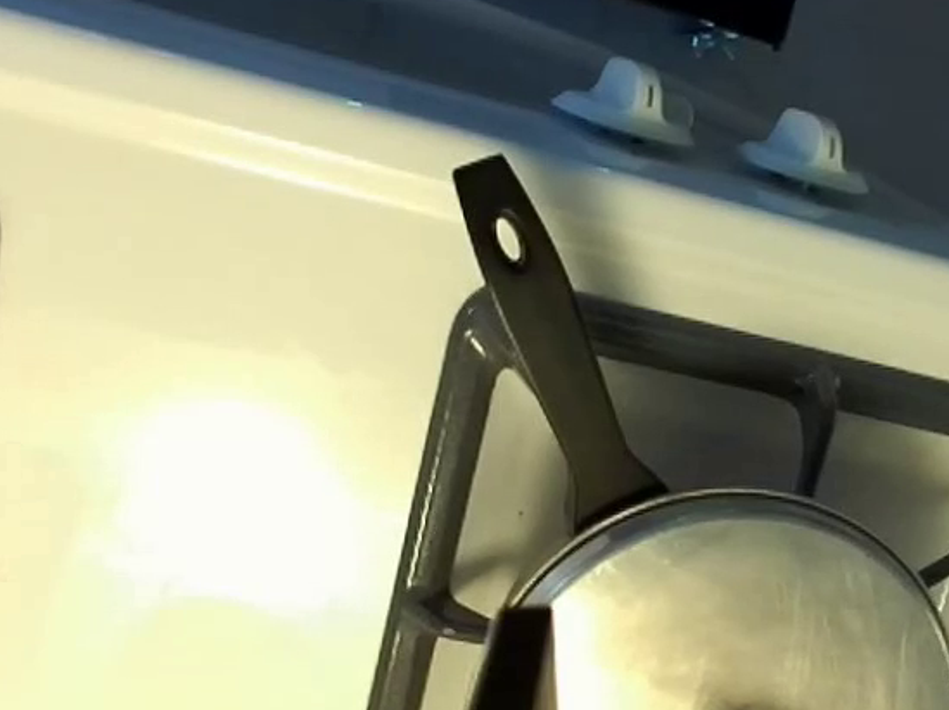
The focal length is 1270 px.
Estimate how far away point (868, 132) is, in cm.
147.0
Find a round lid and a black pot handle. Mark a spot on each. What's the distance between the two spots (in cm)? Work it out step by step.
Round lid: at (752, 669), depth ≈ 38.6 cm
Black pot handle: at (529, 289), depth ≈ 35.8 cm
Offset in the image plane ≈ 12.9 cm
Depth offset = 38.6 − 35.8 = 2.8 cm
Total distance = √(offset in the image plane² + depth offset²) = √(12.9² + 2.8²) = 13.2 cm
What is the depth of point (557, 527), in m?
0.46
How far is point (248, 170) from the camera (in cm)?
40.9
